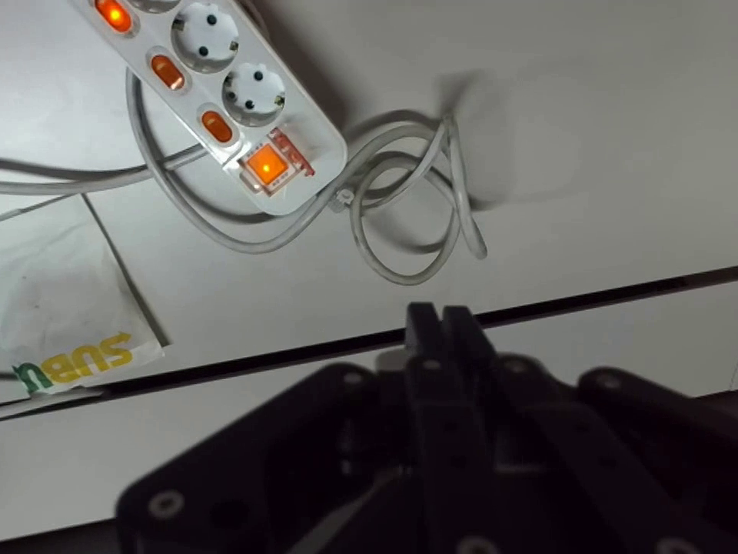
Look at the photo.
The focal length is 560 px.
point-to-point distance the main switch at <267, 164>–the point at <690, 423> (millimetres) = 309
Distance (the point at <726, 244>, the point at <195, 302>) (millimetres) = 497
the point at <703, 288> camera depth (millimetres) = 583
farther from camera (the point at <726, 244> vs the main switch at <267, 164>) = point at <726, 244>
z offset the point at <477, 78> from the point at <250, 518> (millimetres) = 337
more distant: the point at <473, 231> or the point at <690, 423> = point at <473, 231>
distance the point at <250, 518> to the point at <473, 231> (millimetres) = 365
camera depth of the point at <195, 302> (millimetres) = 468
